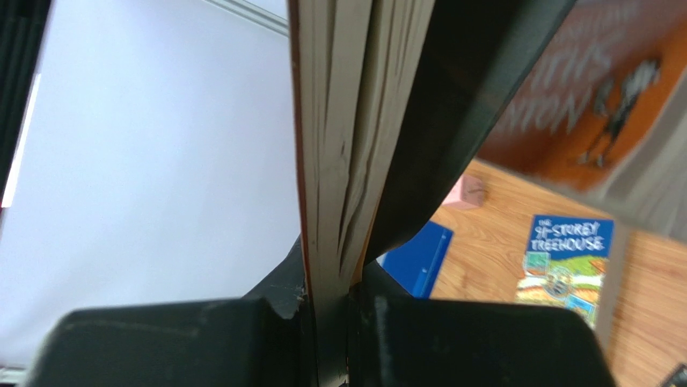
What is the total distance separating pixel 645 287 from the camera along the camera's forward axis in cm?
43.2

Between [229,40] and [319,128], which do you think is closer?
[319,128]

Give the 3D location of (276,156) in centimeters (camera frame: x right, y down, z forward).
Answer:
(-16.9, -9.8, 94.1)

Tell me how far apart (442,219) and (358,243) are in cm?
79.2

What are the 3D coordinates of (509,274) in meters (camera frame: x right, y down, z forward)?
(0.306, 0.147, 0.617)

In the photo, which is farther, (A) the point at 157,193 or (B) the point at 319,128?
(A) the point at 157,193

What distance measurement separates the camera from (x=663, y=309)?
0.411m

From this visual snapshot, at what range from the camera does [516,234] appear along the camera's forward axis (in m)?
0.629

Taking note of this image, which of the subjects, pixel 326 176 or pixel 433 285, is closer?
pixel 326 176

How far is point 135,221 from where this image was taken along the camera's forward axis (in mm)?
880

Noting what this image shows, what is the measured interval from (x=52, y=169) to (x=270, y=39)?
1.972 ft

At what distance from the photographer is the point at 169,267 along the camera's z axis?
0.934 m

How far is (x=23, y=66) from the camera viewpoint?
2.112 metres

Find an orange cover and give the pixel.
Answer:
(597, 105)

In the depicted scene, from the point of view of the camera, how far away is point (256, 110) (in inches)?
35.31

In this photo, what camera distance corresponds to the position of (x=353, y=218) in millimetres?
77

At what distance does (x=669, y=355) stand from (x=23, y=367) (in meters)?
1.321

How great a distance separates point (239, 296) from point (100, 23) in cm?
74.0
